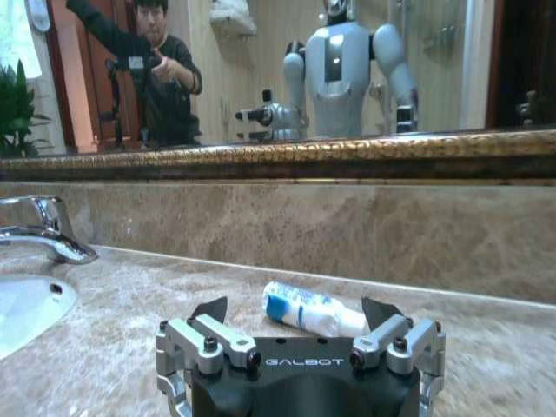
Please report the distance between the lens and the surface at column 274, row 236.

52.5cm

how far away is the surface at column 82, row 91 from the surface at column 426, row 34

293.5cm

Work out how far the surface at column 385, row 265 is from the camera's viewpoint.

45.6cm

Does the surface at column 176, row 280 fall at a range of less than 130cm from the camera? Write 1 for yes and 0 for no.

1

